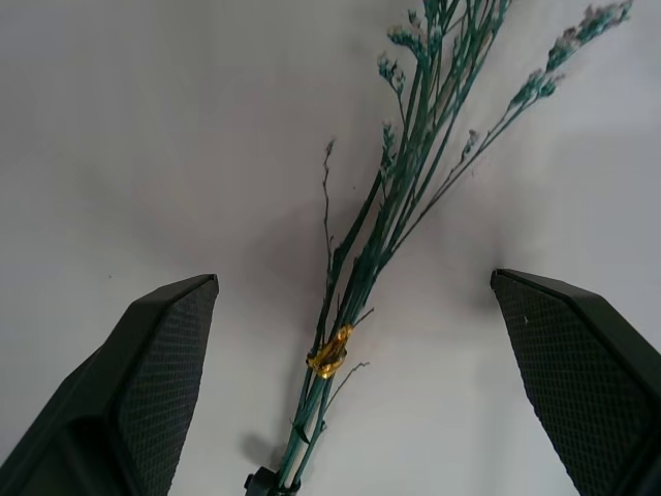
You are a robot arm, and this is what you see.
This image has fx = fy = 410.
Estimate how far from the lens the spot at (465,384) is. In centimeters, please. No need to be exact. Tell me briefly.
It's 11 cm away.

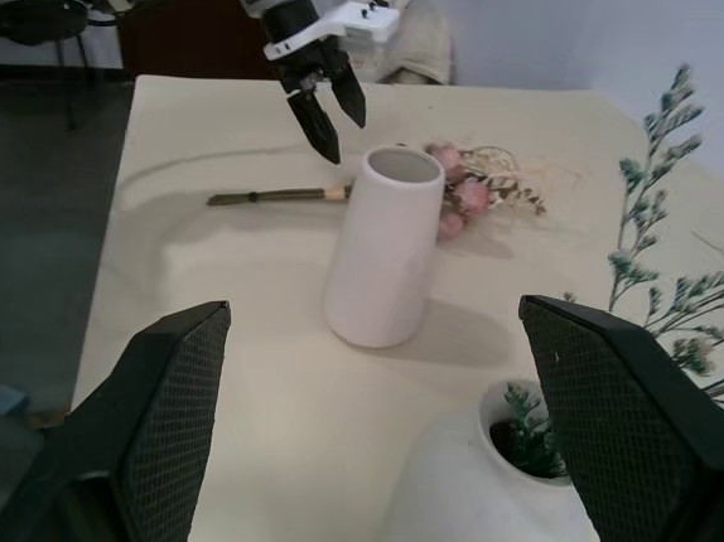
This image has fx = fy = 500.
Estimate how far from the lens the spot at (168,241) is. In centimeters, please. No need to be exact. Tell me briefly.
It's 47 cm away.

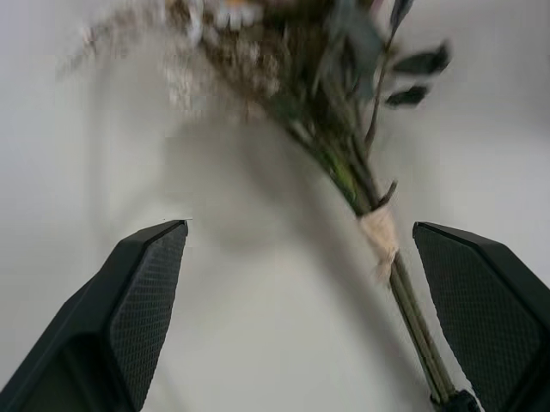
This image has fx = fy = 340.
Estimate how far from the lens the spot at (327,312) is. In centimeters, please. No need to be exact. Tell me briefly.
It's 17 cm away.

